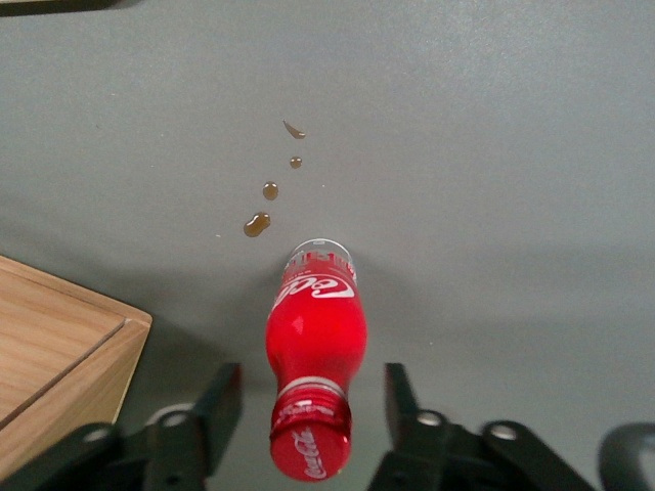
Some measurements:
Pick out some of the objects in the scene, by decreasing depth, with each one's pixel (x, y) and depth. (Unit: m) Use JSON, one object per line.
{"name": "brown liquid droplet", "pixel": [262, 220], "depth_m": 0.295}
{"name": "brown liquid droplet", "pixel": [270, 189], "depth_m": 0.290}
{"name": "wooden box", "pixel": [70, 353], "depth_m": 0.234}
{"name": "red Coca-Cola bottle", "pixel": [316, 333], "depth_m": 0.175}

